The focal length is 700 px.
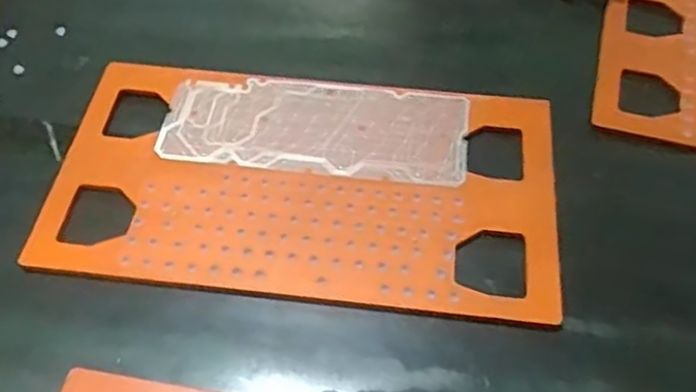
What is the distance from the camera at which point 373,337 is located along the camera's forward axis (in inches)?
21.11

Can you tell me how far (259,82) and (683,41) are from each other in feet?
1.402

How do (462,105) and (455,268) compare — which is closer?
(455,268)

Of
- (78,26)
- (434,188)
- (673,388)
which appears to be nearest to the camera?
(673,388)

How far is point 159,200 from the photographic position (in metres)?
0.603

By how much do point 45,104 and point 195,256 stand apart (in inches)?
9.79

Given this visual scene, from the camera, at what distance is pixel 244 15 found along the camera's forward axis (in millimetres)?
797

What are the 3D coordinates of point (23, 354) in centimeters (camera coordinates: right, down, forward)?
(-25.0, 12.2, 53.5)

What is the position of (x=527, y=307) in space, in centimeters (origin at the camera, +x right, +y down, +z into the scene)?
(14.1, 8.8, 54.6)

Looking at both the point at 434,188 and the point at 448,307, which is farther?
the point at 434,188

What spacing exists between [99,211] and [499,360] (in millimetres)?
353

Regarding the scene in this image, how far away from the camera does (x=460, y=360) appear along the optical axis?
527 millimetres

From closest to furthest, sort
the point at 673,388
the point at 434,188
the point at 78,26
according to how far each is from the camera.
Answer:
1. the point at 673,388
2. the point at 434,188
3. the point at 78,26

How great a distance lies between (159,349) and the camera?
0.537 meters

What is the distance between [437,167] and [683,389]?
10.31 inches

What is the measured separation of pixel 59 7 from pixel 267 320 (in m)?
0.446

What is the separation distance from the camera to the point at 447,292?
0.554 m

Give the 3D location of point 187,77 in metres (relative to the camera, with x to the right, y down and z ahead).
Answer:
(-0.158, -0.116, 0.682)

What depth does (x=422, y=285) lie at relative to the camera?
0.555 metres

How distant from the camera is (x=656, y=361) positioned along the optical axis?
21.09 inches

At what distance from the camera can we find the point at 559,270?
564mm

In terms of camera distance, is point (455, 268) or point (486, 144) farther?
point (486, 144)

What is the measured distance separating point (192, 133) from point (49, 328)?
0.210 m
